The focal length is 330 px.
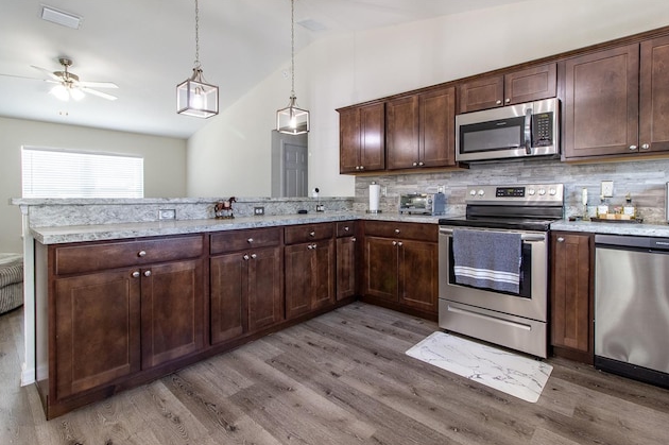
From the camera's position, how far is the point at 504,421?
1.70 meters

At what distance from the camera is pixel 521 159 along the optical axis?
2856 mm

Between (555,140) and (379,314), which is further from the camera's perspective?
(379,314)

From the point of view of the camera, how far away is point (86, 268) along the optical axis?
69.0 inches

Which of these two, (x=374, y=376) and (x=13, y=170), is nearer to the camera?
(x=374, y=376)

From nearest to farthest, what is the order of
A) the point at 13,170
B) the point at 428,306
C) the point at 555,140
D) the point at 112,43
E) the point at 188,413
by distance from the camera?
1. the point at 188,413
2. the point at 555,140
3. the point at 428,306
4. the point at 112,43
5. the point at 13,170

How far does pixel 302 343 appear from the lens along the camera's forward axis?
262cm

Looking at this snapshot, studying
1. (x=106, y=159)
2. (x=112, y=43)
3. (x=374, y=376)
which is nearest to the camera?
(x=374, y=376)

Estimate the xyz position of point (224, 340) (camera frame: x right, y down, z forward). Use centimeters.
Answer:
(-80, 85, 241)

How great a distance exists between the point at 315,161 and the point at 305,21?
1.76 metres

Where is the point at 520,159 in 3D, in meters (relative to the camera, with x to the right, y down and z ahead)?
(1.60, -0.54, 2.86)

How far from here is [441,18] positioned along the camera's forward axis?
358cm

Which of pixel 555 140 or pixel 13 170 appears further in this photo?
pixel 13 170

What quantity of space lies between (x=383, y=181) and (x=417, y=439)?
9.73ft

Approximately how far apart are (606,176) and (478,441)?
2.27 metres

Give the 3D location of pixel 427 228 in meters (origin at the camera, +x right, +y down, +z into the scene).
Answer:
(0.84, 0.06, 3.01)

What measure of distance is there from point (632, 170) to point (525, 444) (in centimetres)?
220

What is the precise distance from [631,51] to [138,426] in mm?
3737

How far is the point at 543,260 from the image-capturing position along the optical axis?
232cm

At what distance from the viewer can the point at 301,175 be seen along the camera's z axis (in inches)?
224

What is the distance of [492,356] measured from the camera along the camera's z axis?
2412 millimetres

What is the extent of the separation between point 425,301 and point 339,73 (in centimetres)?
321

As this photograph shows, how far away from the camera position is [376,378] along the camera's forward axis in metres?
2.11
